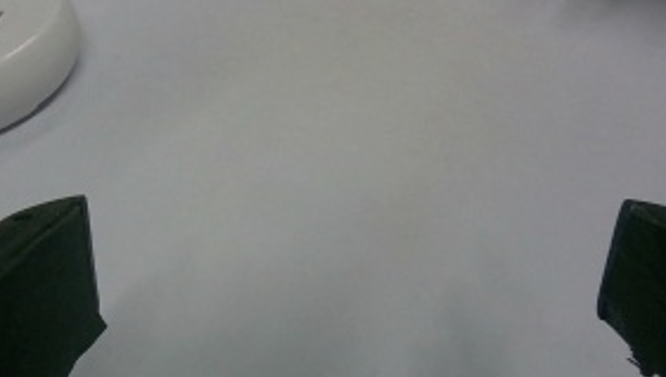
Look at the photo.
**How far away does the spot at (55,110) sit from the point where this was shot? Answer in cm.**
21.5

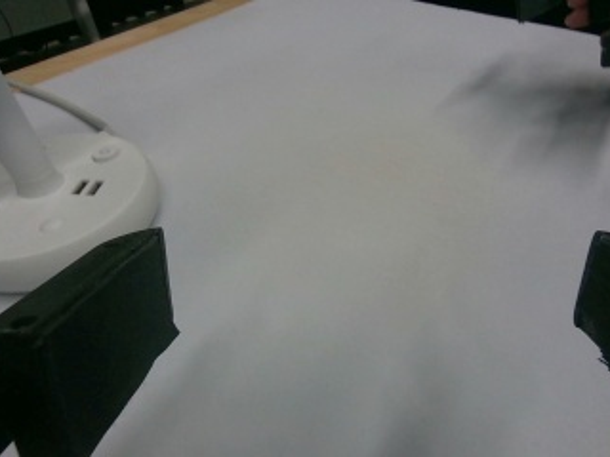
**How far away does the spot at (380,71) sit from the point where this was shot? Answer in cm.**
41.3

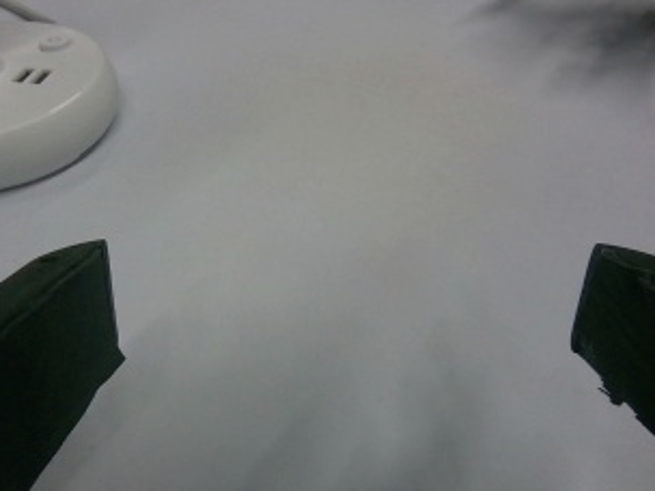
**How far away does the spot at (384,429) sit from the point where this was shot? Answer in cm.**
14.6

